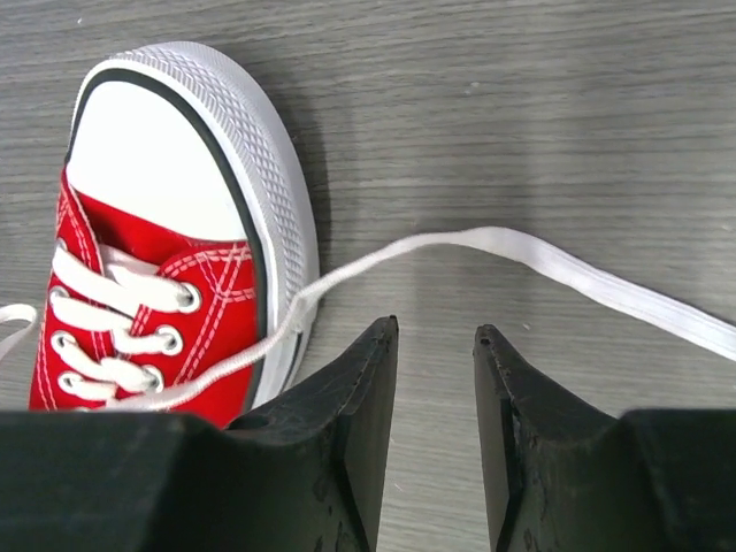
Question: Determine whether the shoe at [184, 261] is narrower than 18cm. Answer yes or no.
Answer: yes

